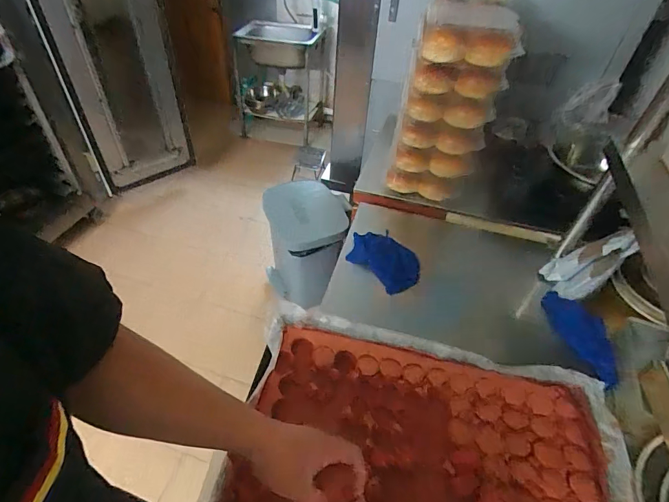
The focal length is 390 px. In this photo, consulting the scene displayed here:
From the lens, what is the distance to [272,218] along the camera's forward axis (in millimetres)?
1491

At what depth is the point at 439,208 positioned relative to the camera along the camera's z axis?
114.3cm

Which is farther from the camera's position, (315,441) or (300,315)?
(300,315)

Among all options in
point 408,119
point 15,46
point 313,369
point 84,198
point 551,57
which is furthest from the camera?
point 84,198

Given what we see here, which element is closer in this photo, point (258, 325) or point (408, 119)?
point (408, 119)

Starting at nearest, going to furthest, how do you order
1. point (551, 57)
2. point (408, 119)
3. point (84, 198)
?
1. point (408, 119)
2. point (551, 57)
3. point (84, 198)

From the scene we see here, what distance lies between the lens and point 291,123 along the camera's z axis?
2673 millimetres

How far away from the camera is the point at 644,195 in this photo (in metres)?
0.833

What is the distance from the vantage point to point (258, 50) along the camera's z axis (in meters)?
2.352

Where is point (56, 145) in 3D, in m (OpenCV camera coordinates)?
(-1.345, -0.509, 1.774)

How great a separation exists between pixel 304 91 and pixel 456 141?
1.784 meters

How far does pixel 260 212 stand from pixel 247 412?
1757 mm

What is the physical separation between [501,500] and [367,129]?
1199mm

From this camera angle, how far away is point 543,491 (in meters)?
0.642

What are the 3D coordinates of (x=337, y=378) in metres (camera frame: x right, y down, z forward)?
(0.001, 0.240, 0.747)

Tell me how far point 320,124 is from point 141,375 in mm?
2486

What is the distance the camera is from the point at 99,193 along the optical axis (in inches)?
81.20

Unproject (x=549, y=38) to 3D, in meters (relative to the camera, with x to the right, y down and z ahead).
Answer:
(0.637, -0.640, 1.218)

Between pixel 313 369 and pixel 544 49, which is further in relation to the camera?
pixel 544 49

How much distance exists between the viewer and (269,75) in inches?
96.94

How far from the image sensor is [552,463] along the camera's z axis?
67.1 centimetres

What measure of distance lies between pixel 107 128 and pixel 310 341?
1.701m

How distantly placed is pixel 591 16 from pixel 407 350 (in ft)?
3.718
